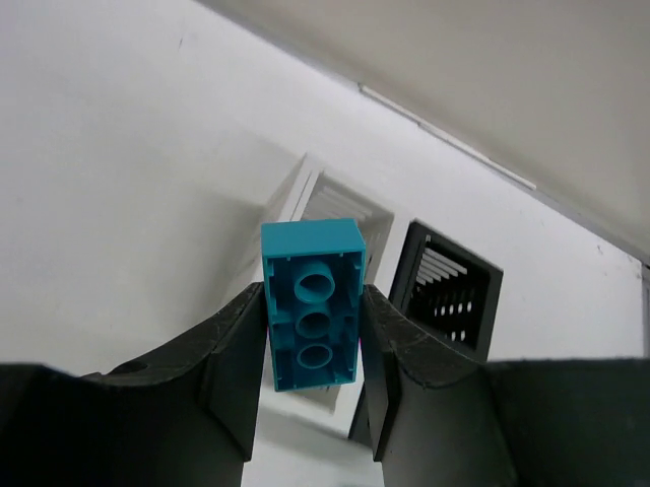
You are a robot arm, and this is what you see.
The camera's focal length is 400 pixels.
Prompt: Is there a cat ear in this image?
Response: no

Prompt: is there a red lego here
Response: no

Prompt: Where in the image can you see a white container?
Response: (343, 203)

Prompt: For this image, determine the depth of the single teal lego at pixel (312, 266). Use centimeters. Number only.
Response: 12.8

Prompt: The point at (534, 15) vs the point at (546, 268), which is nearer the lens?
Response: point at (534, 15)

